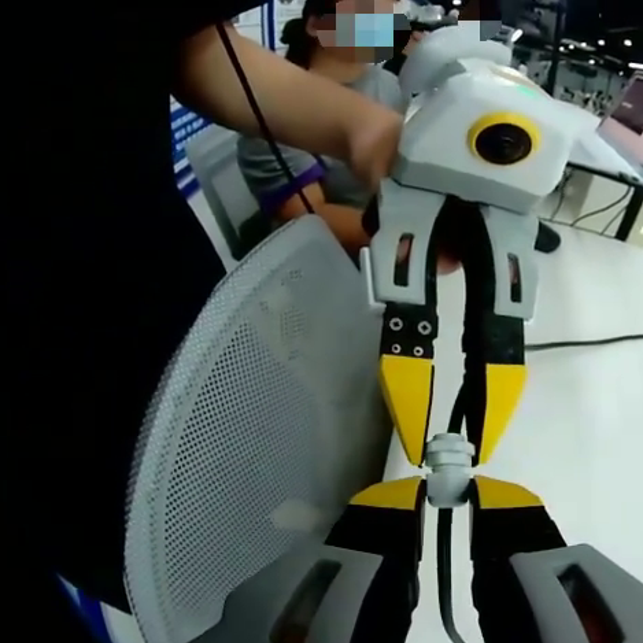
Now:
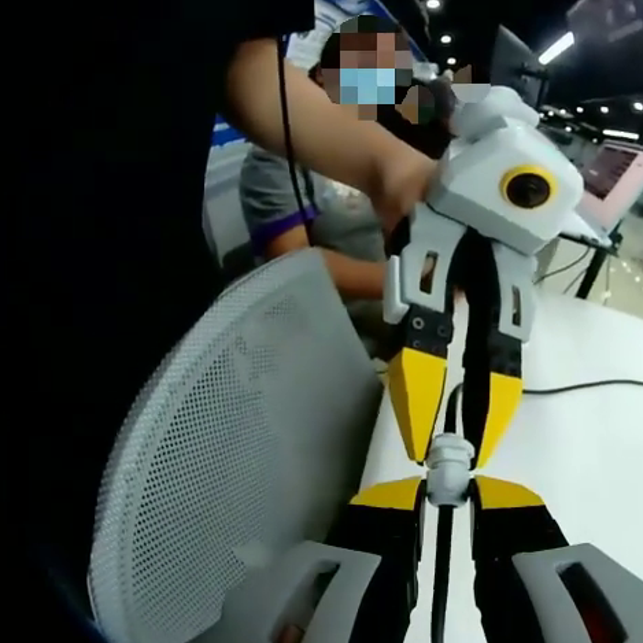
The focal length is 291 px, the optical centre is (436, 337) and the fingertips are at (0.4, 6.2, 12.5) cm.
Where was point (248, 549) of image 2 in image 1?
[289, 511]
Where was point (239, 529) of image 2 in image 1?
[276, 494]
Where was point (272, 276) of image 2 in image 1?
[273, 250]
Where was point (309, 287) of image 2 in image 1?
[315, 256]
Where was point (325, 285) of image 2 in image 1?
[334, 251]
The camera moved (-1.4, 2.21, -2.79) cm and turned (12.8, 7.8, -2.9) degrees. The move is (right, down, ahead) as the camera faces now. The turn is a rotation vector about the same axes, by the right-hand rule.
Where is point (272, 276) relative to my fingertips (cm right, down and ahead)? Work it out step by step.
In image 1: (273, 250)
Lens distortion: noticeable, but triangulation still works here
Corrected for the turn = (273, 250) rotated by (-12.8, -7.8, 2.9) degrees = (229, 304)
Shift in x = 229 − 272 = -43 px
Pixels from centre = 229 − 436 = -207 px
Depth = (focal length × move right − pixels from centre × move ahead) ÷ shift = (291 × (-1.4) − (-207) × (-2.79)) ÷ (-43) = (-407.4 − 577.53) ÷ (-43) = -984.93 ÷ (-43) = 22.9 cm
Right of the camera ≈ -14.9 cm
Down from the camera ≈ -5.6 cm
From the fingertips = (right, down, depth) − fingertips = (-14.9, -5.6, 22.9) − (0.4, 6.2, 12.5) = (-15.3, -11.8, 10.4) cm
Is that point where the fingertips would close? no
